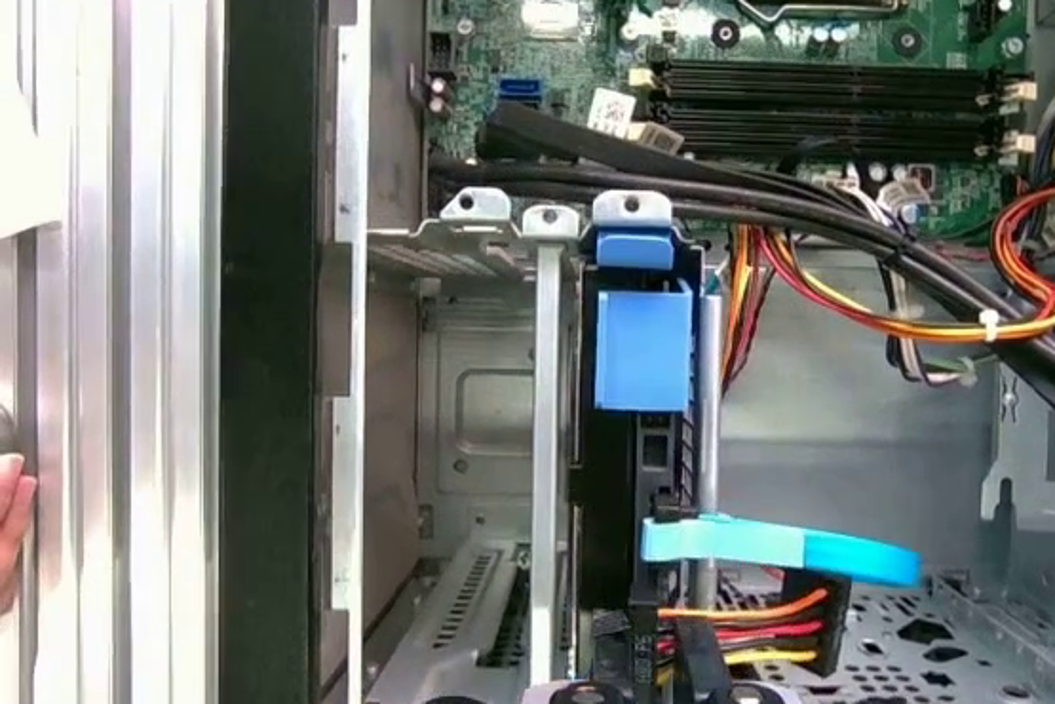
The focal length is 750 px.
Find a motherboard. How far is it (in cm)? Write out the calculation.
Pixel: (757, 23)
Edges: (431, 47), (1025, 59)
Size in pixels = √((1025 - 431)² + (59 - 47)²) = 594 px
True size ≈ 24.4 cm
Depth = focal length × true size / size in pixels = 750 × 24.4 / 594 = 30.8 cm
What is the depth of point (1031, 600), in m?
0.30
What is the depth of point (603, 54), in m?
0.31
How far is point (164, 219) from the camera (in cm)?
31.9
